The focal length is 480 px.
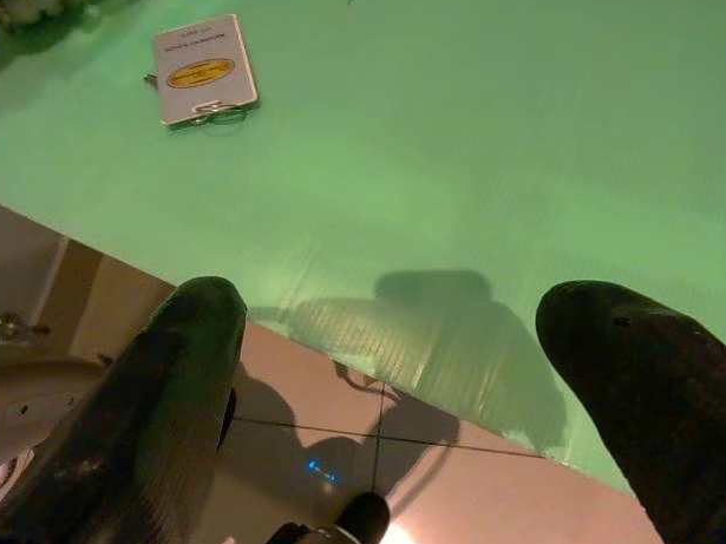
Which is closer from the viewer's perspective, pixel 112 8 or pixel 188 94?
pixel 188 94

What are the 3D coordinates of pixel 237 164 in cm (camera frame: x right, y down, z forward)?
(-5.8, -5.0, 22.0)

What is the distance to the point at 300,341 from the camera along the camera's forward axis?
18.7cm

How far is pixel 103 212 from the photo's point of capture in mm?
216

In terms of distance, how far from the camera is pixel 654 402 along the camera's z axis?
0.068 m

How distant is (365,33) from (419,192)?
0.336 ft

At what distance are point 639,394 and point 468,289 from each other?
0.388 feet

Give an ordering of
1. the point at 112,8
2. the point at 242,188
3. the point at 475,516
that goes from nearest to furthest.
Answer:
the point at 242,188 < the point at 112,8 < the point at 475,516

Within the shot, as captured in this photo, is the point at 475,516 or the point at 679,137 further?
the point at 475,516

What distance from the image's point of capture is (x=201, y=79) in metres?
0.235

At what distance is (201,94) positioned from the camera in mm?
232

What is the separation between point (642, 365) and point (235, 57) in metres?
0.235

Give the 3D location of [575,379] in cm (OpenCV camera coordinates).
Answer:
(4.0, 2.0, 8.9)

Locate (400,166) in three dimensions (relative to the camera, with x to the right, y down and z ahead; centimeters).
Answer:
(1.7, -4.7, 21.3)

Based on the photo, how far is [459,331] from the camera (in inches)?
7.20

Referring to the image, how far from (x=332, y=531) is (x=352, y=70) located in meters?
0.358

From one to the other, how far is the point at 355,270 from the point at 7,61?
23.6 centimetres

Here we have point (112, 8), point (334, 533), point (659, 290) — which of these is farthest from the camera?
point (334, 533)

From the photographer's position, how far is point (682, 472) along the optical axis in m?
0.065

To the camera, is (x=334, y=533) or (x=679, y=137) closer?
(x=679, y=137)

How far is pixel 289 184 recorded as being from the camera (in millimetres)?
214

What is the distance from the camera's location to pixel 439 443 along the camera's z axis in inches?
25.03

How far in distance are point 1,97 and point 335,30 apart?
7.11 inches
